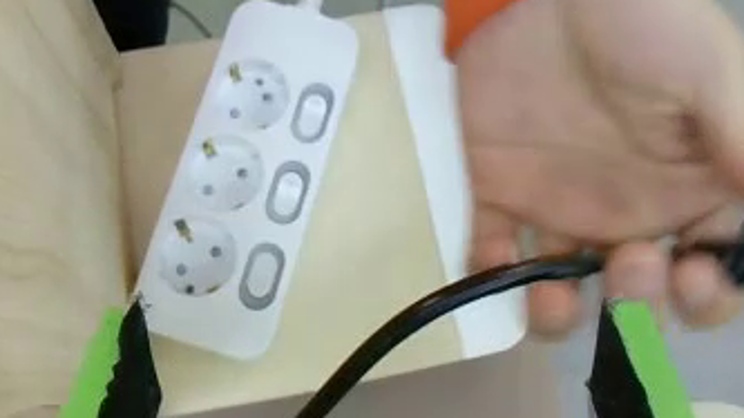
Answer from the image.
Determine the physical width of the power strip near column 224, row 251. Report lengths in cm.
Somewhere near 6.8 cm.
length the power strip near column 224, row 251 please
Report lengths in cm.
I'd say 17.7 cm.
